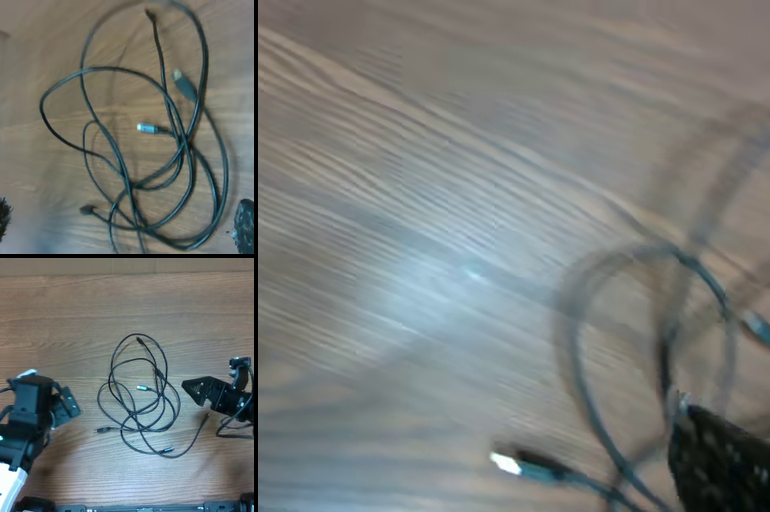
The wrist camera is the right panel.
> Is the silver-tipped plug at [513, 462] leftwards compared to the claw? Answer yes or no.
No
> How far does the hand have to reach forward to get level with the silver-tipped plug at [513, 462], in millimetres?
116 millimetres
